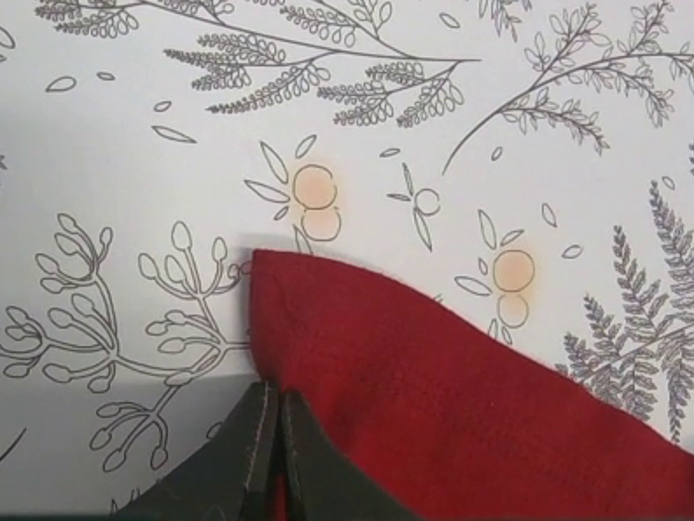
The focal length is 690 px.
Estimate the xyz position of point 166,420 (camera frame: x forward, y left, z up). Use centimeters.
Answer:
(14.1, 3.8, -3.4)

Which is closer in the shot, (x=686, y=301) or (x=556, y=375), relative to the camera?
(x=556, y=375)

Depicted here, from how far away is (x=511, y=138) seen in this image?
17.9 cm

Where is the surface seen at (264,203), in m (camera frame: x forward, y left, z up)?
(0.151, 0.018, 0.012)

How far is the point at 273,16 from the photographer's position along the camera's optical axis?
15.3cm

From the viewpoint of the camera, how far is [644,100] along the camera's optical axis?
198 millimetres

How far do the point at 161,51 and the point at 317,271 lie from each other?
0.057 m

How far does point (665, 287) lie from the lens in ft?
0.657

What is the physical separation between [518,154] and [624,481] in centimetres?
9.5

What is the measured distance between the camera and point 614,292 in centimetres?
19.3

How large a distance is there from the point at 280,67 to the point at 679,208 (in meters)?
0.122

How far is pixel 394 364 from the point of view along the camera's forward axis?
161 millimetres

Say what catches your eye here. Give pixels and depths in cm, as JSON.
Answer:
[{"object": "red shirt", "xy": [471, 402], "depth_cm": 17.0}]

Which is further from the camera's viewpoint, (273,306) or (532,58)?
(532,58)

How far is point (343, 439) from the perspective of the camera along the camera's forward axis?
6.20 inches

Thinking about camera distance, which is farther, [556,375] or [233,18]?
[556,375]

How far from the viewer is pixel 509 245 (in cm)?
17.8

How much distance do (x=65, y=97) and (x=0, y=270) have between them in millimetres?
37
